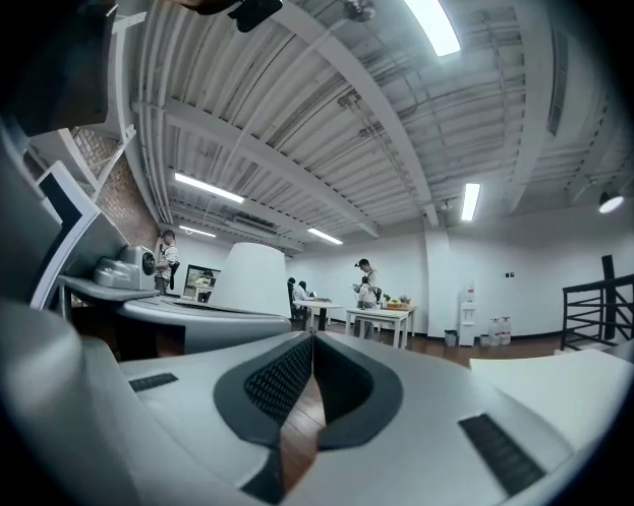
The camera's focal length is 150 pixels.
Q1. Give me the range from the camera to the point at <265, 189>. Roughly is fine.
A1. 296 cm

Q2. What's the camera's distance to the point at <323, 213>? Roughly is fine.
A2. 381 cm

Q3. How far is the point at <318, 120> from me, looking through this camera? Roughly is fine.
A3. 152 cm

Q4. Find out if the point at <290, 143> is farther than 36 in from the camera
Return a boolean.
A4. true

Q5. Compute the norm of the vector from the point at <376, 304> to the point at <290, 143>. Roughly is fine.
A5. 275 cm

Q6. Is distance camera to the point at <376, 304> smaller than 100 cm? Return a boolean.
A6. false

